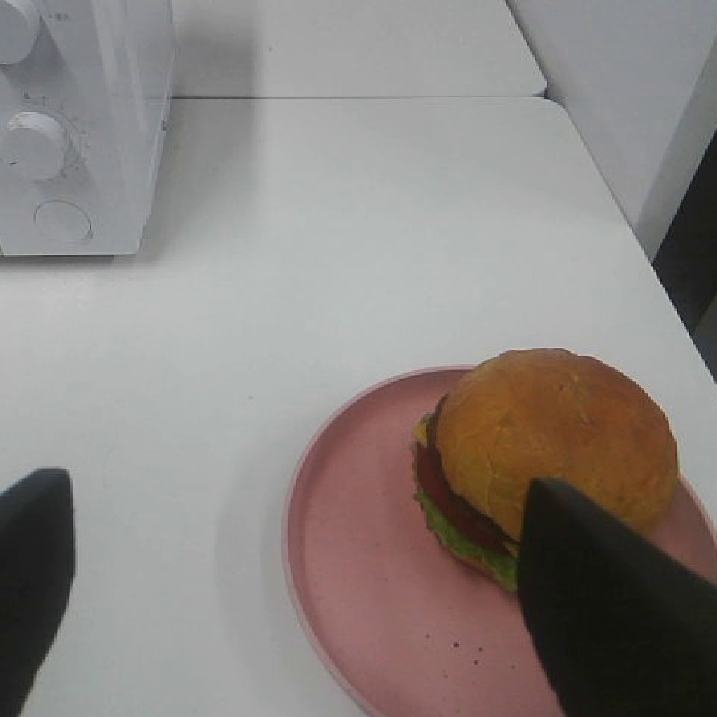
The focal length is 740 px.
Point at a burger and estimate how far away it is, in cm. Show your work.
Position in the image: (538, 411)
Opposite edges: (422, 507), (659, 407)
Apparent size = sqrt((659 - 422)^2 + (507 - 407)^2) = 257 px
True size: about 11.7 cm
Depth = focal length * true size / apparent size = 740 * 11.7 / 257 = 33.7 cm
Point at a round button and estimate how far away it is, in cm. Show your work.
Position in the image: (63, 223)
Opposite edges: (35, 221), (90, 221)
Apparent size = 90 - 35 = 55 px
True size: about 3.6 cm
Depth = focal length * true size / apparent size = 740 * 3.6 / 55 = 48.4 cm
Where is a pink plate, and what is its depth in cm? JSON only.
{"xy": [416, 634], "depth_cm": 34.2}
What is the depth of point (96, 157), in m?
0.463
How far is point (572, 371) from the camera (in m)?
0.324
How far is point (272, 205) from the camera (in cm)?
58.6
